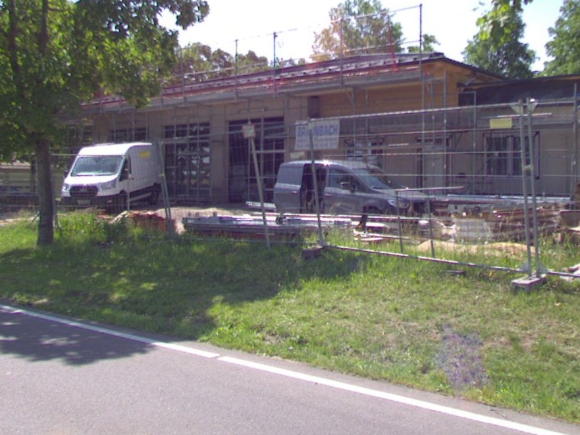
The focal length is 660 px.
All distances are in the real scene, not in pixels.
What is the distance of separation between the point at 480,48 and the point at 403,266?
168 feet

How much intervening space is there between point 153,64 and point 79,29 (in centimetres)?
284

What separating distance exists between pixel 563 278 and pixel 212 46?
66.9ft

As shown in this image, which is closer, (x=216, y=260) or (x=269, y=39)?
(x=216, y=260)

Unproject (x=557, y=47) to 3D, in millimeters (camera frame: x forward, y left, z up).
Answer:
(45982, -19262, 11936)

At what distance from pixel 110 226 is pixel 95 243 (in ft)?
2.45

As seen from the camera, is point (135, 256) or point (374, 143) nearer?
point (135, 256)

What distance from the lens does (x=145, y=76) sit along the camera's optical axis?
14527mm

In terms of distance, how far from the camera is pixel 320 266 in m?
9.02

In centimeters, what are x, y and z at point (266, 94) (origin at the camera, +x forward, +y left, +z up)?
(2351, 85, 434)

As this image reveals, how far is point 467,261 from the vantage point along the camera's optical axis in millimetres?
8046

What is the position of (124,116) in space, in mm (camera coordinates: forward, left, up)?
(31071, 7816, 4655)

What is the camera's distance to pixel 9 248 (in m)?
13.5

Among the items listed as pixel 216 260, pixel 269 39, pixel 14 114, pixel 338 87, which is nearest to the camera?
pixel 216 260

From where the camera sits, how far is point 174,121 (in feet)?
101

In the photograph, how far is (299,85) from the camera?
2245 cm

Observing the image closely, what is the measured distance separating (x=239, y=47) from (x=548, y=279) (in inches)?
758

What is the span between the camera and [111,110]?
29.9 m

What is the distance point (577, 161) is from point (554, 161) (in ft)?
2.21

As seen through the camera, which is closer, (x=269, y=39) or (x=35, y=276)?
(x=35, y=276)

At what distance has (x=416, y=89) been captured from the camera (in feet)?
75.3

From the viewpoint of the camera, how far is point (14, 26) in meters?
12.5

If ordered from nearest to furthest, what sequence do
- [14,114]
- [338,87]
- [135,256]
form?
[135,256]
[14,114]
[338,87]
